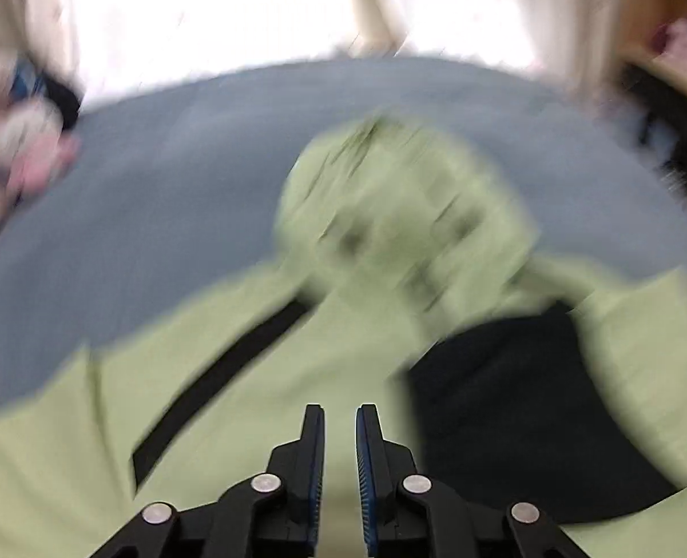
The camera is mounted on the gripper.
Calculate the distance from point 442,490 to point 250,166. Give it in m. 0.428 meters
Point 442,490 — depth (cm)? 6.9 centimeters
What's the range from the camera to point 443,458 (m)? 0.194 meters
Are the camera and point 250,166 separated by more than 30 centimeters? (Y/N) Y
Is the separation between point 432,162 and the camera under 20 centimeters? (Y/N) N
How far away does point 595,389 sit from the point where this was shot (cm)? 21.7 centimeters
